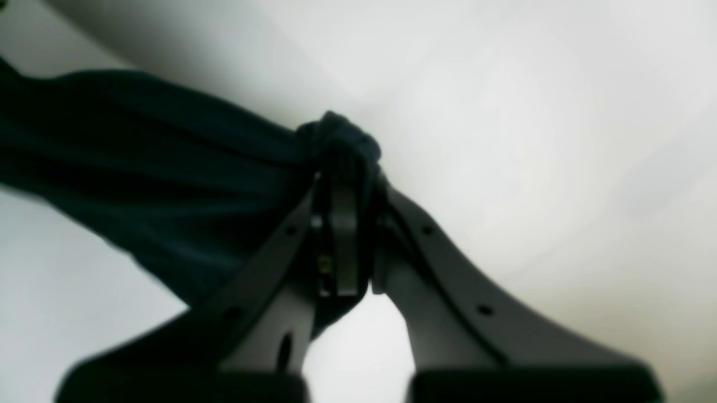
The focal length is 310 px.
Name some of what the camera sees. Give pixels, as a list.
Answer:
- t-shirt (168,168)

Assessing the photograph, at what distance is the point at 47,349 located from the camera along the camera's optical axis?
288mm

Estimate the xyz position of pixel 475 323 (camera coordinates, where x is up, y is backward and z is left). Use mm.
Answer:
(-22, -55, -21)

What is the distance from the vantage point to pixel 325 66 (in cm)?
46.1

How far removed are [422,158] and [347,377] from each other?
34.7 centimetres

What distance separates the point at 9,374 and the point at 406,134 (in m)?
0.523

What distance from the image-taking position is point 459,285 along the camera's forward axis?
64 millimetres

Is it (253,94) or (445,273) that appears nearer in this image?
(445,273)

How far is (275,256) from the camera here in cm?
7.5

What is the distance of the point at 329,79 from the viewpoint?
0.470 m

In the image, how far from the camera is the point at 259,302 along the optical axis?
0.198 ft

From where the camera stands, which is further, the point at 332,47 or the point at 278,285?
the point at 332,47

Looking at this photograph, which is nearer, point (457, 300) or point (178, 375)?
point (178, 375)

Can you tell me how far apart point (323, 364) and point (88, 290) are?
287mm

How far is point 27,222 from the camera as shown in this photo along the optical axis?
12.72 inches

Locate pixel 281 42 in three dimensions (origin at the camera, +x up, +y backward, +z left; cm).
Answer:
(23.7, -45.5, 11.6)

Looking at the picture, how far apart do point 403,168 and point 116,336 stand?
1.442 feet

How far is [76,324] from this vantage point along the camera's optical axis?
1.010 ft
